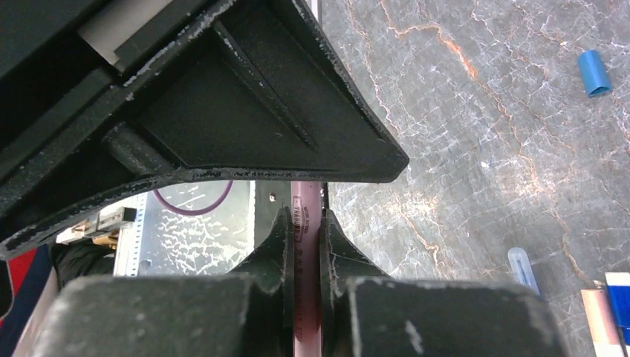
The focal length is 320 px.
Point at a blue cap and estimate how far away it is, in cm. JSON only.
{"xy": [596, 79], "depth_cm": 21.8}
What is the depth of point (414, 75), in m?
0.32
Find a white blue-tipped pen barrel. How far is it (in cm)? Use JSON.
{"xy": [517, 254], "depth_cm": 22.6}
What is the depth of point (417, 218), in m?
0.29
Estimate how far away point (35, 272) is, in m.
0.82
